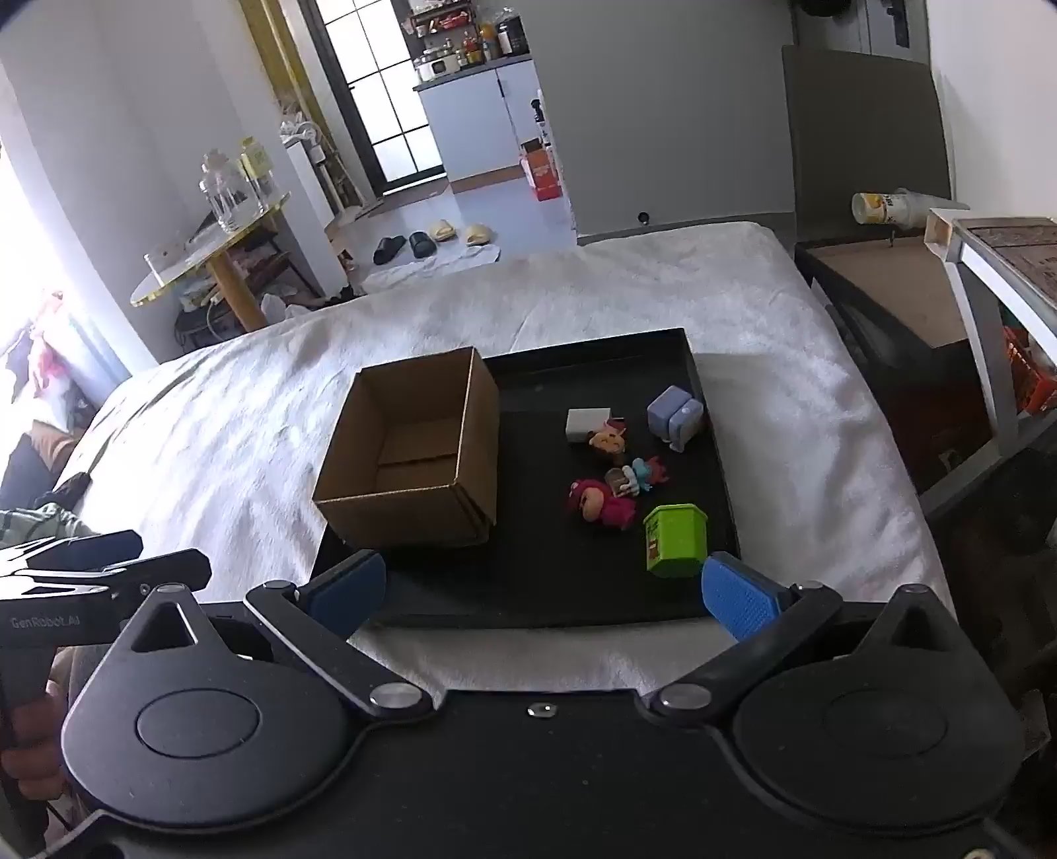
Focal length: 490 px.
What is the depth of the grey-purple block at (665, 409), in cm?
52.8
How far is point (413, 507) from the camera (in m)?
0.436
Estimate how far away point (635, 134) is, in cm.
151.8
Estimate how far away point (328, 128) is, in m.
2.896
